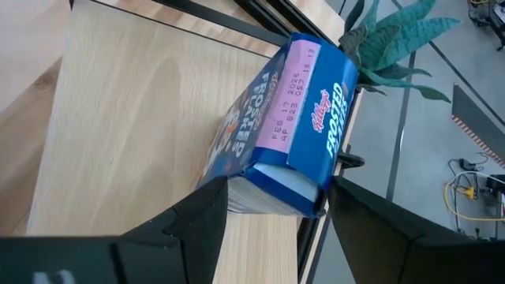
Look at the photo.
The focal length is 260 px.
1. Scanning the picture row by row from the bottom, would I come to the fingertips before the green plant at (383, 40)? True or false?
True.
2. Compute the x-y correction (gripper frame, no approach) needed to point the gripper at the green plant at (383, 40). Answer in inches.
To line the gripper up with the green plant at (383, 40) in its own frame, it should move 6.1 inches to the right and 2.5 inches up.
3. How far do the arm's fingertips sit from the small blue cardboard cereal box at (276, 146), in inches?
Around 0.9 inches to the small blue cardboard cereal box at (276, 146).
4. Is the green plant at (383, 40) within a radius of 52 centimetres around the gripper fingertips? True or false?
true
